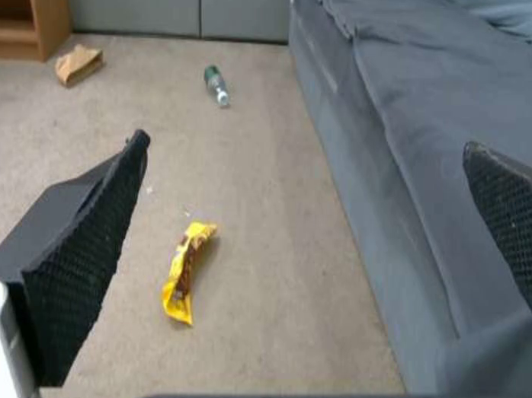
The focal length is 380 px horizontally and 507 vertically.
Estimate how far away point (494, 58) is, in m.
0.682
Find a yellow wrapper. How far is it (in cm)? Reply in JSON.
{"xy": [175, 291], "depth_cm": 59.2}
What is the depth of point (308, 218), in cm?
80.4
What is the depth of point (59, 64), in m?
1.199
